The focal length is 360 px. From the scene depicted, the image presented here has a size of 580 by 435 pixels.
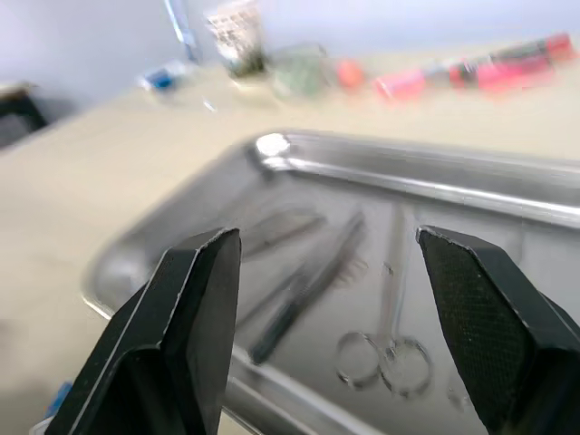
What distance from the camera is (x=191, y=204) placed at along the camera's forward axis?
279 millimetres

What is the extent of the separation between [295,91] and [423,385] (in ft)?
1.326

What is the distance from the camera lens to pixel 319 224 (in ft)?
0.890

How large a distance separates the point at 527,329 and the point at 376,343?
0.438 ft

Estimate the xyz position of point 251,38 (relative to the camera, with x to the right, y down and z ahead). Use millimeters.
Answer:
(-53, -250, 508)

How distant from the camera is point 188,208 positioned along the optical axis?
277mm

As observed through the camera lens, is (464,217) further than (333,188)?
No

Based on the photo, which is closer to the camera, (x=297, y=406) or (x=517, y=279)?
(x=517, y=279)

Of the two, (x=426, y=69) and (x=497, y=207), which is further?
(x=426, y=69)

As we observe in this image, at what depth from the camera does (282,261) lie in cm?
24.6

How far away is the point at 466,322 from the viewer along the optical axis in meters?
0.075

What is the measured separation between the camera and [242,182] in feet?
1.033

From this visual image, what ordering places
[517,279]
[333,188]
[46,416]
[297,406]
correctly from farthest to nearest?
[333,188] > [46,416] > [297,406] > [517,279]

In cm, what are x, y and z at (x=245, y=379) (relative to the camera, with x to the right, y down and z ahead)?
(-2.2, 8.2, 17.8)

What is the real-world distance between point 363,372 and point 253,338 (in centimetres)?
6.3

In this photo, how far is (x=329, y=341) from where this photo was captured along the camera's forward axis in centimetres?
18.9

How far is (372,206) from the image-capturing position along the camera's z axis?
0.274 m

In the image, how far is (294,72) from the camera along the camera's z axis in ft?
1.517

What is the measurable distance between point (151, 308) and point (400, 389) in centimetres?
13.9

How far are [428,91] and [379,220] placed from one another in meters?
0.222

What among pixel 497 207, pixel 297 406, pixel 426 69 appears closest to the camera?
pixel 297 406

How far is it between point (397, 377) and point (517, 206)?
133 mm

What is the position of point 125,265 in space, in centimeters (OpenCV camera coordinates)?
(-11.3, 3.6, 24.8)
